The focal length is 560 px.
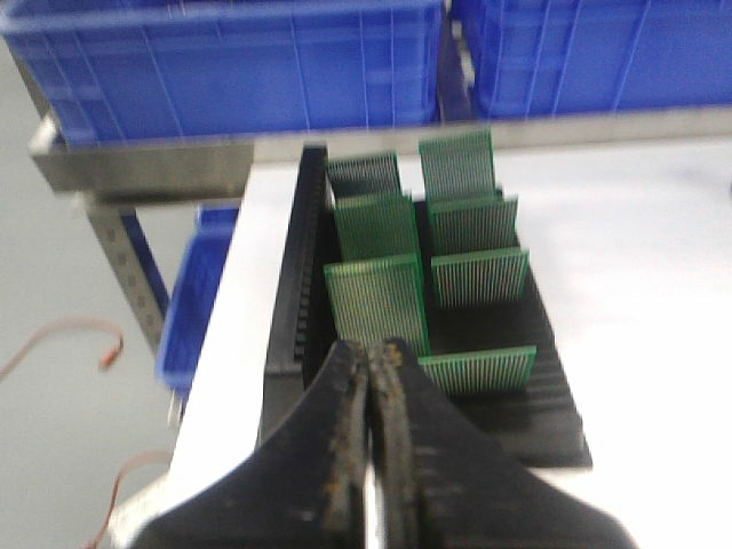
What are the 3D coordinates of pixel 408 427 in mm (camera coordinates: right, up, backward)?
(6, -27, -84)

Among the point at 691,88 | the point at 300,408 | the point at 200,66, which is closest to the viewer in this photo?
the point at 300,408

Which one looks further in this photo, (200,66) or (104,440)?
(104,440)

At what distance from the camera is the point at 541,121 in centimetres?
60.6

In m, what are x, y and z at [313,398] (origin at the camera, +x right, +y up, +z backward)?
(-0.009, -0.026, -0.097)

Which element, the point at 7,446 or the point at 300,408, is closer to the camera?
the point at 300,408

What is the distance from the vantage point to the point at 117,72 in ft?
1.833

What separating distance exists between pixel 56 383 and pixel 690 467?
56.31 inches

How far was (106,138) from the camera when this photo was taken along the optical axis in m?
0.620

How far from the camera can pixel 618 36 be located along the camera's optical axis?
54.5 centimetres

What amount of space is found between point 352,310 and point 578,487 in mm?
170

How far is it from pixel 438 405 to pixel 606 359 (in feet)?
1.153

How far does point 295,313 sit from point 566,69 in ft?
1.337

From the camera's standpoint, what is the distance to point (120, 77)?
0.562 meters

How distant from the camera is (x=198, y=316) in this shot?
40.94 inches

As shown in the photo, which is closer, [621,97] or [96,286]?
[621,97]

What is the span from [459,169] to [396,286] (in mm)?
154

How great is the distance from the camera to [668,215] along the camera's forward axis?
20.45 inches

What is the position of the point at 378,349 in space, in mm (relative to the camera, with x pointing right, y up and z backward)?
(2, -22, -122)

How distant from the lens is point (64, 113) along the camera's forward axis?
1.953 ft

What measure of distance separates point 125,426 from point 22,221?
3.419ft

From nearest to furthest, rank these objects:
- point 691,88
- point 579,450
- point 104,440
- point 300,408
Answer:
point 300,408
point 579,450
point 691,88
point 104,440

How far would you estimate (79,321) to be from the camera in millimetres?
1543
